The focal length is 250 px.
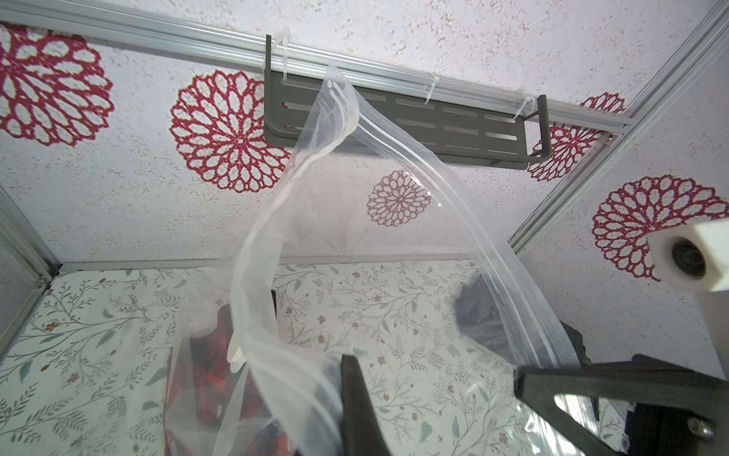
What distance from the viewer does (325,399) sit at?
0.062m

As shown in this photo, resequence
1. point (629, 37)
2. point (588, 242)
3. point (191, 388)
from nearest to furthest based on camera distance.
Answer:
point (191, 388), point (629, 37), point (588, 242)

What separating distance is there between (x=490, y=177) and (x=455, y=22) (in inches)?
13.74

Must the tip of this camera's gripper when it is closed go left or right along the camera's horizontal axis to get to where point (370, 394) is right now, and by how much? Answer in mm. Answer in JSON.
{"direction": "right", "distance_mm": 43}

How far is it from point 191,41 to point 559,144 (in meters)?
0.739

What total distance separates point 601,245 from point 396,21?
2.313 feet

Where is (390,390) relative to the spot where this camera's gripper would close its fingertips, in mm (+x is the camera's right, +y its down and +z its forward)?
(79, 231, 369)

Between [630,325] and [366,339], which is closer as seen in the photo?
[366,339]

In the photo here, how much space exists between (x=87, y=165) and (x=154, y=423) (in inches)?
15.00

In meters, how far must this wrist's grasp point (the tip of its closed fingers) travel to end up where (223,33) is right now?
0.388

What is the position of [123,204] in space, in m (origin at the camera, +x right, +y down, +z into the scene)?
(-0.393, -0.035, 0.449)

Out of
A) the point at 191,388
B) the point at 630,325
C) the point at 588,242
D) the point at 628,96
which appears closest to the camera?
the point at 191,388

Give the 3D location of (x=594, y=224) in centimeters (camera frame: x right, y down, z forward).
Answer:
(63.2, -0.2, 64.8)

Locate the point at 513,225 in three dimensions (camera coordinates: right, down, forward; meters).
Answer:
(0.506, 0.001, 0.770)

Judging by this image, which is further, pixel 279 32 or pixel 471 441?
pixel 471 441

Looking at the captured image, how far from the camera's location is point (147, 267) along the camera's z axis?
1.763ft

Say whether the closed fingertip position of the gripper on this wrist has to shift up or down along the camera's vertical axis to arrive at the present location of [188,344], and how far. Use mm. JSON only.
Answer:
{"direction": "down", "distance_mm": 147}

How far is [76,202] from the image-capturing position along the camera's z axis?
0.429 metres

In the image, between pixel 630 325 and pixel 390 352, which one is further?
pixel 630 325

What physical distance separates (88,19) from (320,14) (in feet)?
0.861

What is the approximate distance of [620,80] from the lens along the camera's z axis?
0.502 meters

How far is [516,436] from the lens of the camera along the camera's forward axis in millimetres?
454

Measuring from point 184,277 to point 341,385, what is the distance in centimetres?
57.8

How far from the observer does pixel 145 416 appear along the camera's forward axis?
1.240 ft

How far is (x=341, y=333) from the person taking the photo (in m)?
0.518

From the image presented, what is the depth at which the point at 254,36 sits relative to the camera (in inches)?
12.96

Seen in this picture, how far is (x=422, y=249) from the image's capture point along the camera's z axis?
0.724m
